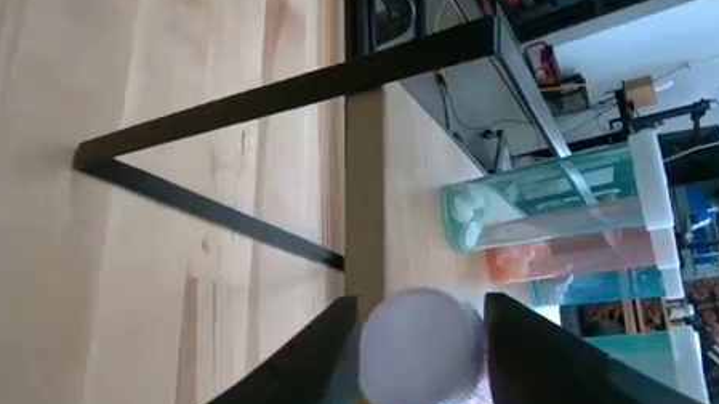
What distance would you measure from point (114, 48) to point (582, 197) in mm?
215

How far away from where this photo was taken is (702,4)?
163.30 inches

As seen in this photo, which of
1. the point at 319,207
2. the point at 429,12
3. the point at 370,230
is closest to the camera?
the point at 370,230

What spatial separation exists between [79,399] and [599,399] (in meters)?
0.201

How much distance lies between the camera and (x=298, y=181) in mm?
350

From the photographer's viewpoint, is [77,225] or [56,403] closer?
[56,403]

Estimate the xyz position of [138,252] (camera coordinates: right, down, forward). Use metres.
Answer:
(-0.099, 0.023, 0.236)

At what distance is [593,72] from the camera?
510.6cm

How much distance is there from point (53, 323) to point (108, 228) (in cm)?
4.5

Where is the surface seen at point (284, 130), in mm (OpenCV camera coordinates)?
(-49, -46, 347)

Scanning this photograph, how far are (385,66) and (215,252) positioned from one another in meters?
0.170

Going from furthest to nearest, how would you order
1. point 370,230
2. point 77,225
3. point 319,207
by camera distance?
point 319,207
point 77,225
point 370,230

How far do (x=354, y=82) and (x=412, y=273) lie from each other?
54 mm

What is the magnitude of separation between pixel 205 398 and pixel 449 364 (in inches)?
7.61

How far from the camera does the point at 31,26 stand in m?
0.215

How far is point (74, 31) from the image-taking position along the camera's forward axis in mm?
232

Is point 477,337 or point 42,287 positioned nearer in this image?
point 477,337

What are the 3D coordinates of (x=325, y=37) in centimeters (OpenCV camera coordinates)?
(-2.6, -13.0, 42.1)

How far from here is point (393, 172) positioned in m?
0.137

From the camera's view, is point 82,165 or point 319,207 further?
point 319,207

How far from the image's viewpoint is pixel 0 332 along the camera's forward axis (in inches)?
7.18

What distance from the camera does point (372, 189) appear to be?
13.2cm

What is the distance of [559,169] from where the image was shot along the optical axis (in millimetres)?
147
